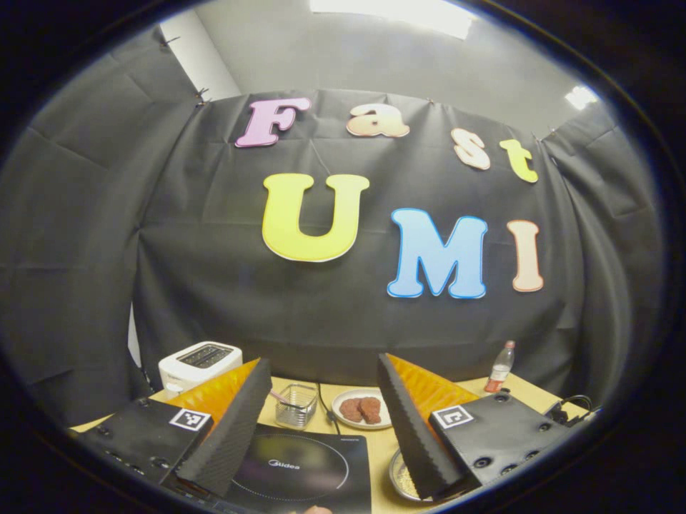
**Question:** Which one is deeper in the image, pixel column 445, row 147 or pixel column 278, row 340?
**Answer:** pixel column 445, row 147

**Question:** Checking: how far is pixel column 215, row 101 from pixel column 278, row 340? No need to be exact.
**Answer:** 146 cm

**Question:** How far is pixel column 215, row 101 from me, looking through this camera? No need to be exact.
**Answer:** 88 cm

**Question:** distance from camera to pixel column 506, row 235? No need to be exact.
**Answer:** 77 cm

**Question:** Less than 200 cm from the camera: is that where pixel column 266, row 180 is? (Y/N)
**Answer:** Y

